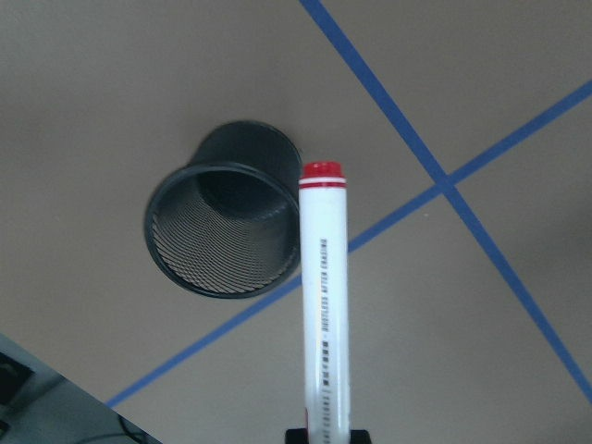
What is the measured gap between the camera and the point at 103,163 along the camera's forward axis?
1.084 ft

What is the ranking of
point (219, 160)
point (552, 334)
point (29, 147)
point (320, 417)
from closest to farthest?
point (320, 417)
point (219, 160)
point (29, 147)
point (552, 334)

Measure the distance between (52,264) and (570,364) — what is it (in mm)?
492

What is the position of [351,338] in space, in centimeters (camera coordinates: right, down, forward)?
(5.3, 10.8, 40.5)

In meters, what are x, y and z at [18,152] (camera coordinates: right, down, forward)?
(-0.212, -0.055, 0.328)

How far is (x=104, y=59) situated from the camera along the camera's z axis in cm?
29.5

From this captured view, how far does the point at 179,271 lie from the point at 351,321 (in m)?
0.190

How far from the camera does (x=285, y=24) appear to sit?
0.281 m

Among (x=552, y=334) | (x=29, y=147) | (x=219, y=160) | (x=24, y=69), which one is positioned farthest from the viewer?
(x=552, y=334)

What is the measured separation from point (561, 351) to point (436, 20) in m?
0.327

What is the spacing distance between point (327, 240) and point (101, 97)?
9.93 inches

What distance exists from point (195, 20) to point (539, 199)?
0.934ft

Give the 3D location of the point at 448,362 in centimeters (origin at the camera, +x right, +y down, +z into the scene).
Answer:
(14.7, 13.4, 41.6)

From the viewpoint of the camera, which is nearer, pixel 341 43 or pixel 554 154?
pixel 341 43

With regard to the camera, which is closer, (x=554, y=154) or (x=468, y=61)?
(x=468, y=61)

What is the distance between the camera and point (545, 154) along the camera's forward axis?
1.039 ft

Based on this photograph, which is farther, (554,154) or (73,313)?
(73,313)

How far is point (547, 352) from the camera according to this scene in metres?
0.408

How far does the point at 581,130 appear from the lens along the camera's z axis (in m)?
0.308

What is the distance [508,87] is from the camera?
0.969 ft

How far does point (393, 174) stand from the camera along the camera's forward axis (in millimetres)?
328

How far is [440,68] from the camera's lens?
29.1 cm
